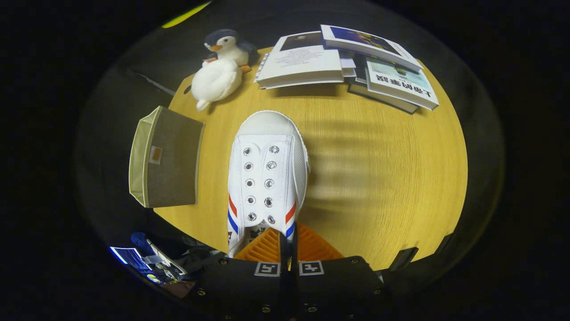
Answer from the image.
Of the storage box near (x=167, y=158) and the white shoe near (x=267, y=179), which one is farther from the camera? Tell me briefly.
Probably the storage box.
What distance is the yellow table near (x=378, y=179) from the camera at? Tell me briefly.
23.9 cm, roughly.
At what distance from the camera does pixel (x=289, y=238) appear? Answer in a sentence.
It's about 11.3 cm away.
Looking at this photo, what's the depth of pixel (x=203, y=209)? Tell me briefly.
35.3 cm or so.
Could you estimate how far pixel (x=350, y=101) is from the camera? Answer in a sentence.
The depth is 26.8 cm.
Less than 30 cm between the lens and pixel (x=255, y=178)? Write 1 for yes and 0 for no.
1
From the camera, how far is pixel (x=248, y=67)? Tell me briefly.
Approximately 36.1 cm.
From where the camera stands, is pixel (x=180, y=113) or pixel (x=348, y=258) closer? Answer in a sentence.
The closer one is pixel (x=348, y=258).
